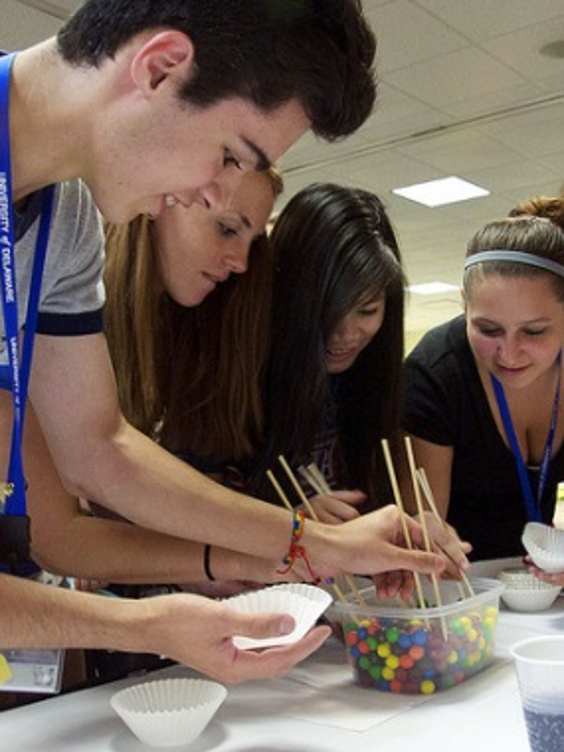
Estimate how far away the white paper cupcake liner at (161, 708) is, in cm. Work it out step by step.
Opposite edges: (110, 700), (225, 700)
Actual size ~ 12.4 cm
Size in pixels = 225 - 110 = 115 px
Focal length ~ 860 px
Depth = focal length * actual size / size in pixels = 860 * 12.4 / 115 = 92.7 cm
